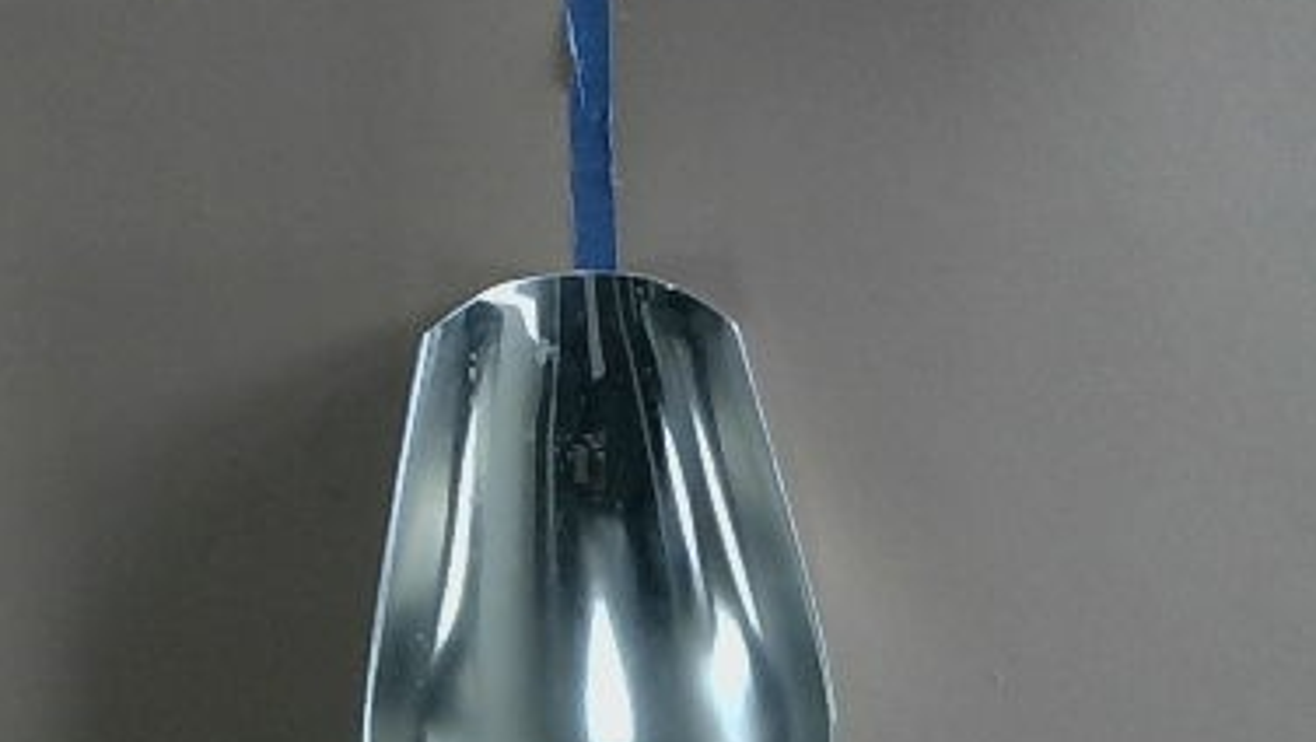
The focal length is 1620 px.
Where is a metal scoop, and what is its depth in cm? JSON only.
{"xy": [600, 670], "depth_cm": 34.4}
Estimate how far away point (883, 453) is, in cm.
37.1
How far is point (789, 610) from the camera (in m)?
0.345
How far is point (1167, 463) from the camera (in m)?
0.370
